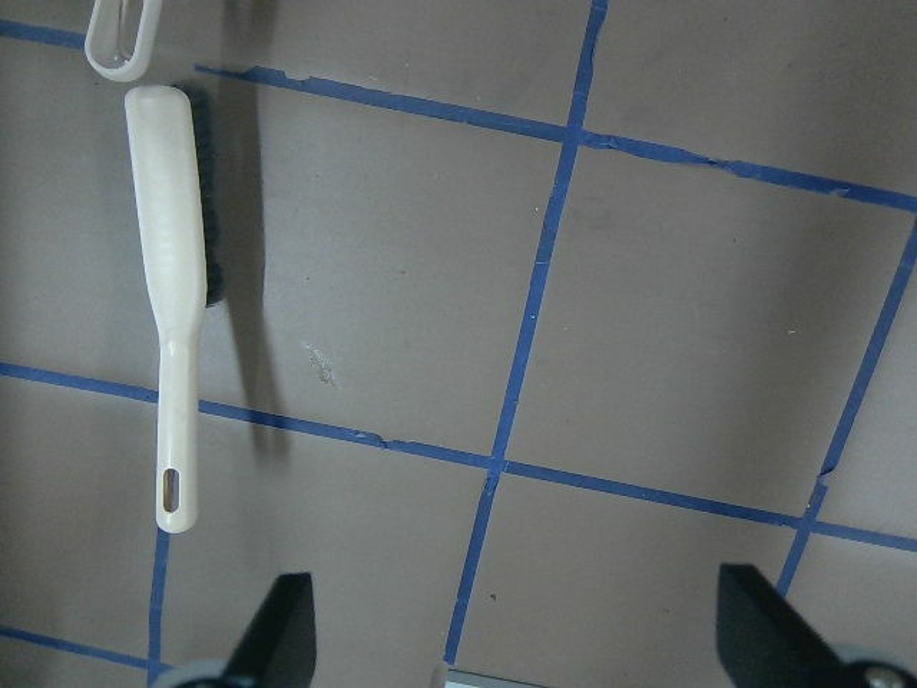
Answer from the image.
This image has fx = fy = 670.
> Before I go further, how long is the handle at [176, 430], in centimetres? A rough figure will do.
It's 13 cm long.
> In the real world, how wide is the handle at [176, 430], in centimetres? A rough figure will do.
Maybe 2 cm.
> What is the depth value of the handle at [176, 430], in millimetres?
Approximately 433 mm.
